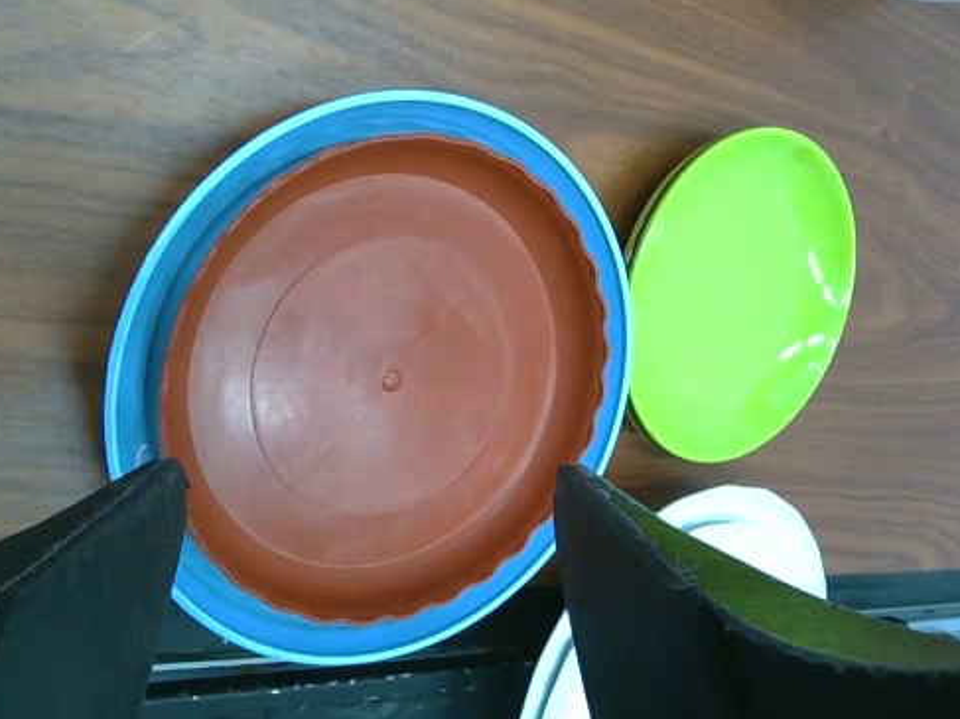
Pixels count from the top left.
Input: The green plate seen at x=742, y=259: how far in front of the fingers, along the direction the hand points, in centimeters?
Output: 18.7 centimeters in the pointing direction.
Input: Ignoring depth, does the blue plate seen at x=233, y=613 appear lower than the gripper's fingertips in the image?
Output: Yes.
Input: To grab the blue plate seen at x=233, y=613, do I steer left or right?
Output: Left, I think.
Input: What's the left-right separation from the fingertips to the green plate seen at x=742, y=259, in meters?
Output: Close to 0.163 meters to the right.
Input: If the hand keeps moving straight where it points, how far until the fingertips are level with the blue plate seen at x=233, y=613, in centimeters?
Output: Something like 2.2 centimeters.
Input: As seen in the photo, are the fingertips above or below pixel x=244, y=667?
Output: The fingertips appear above pixel x=244, y=667 in the photo.
